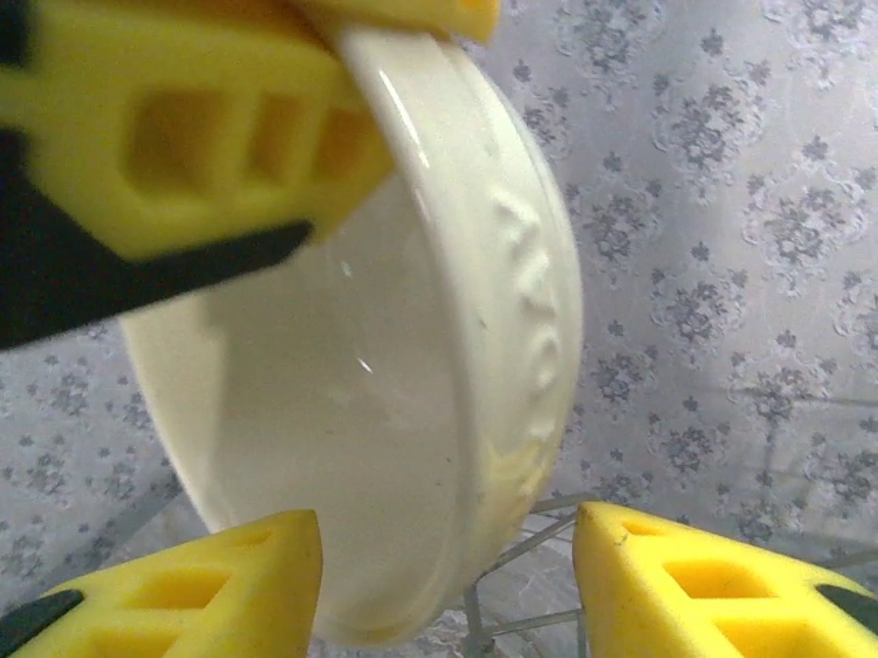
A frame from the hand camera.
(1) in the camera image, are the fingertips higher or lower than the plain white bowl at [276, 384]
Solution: The fingertips are lower in the camera image.
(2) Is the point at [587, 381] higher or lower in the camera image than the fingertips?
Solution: In the camera image, the point at [587, 381] appears higher than the fingertips.
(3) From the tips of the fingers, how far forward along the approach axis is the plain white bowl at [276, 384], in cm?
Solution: Estimated 5.7 centimetres.
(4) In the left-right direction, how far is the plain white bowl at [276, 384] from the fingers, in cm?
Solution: I'd say 4.6 centimetres to the left.
